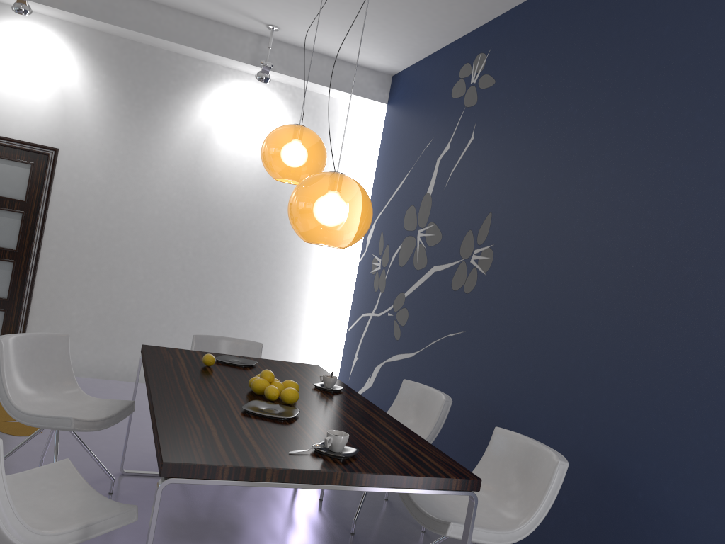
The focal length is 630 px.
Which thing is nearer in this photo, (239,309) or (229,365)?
(229,365)

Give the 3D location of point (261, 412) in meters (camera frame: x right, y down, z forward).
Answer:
(-0.42, 0.58, 2.61)

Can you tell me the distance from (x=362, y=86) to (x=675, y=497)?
4.90 metres

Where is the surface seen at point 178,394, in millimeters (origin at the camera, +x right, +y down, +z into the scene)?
(-798, 530, 2726)

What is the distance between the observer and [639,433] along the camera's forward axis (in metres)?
2.85

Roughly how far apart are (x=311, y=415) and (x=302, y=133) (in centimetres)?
145

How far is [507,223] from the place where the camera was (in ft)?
13.5

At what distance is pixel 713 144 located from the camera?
2745 mm

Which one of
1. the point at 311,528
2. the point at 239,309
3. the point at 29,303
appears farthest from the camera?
the point at 239,309

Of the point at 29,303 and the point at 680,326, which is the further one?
the point at 29,303

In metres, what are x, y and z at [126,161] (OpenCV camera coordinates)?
(-2.23, -1.05, 5.93)

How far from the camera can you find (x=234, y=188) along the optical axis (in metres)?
6.31

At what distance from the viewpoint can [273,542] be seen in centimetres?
322

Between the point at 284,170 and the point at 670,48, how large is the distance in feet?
6.57

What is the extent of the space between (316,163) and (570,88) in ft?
5.35

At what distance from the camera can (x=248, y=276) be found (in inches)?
253

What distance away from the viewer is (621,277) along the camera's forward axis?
3115 mm

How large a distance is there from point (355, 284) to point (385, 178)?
114 centimetres

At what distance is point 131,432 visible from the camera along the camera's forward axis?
457 centimetres

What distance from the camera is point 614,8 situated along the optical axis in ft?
11.5

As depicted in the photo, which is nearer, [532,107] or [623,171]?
[623,171]

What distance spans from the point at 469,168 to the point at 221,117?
277 centimetres

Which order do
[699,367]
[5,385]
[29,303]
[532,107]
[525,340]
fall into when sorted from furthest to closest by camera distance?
[29,303], [532,107], [525,340], [5,385], [699,367]
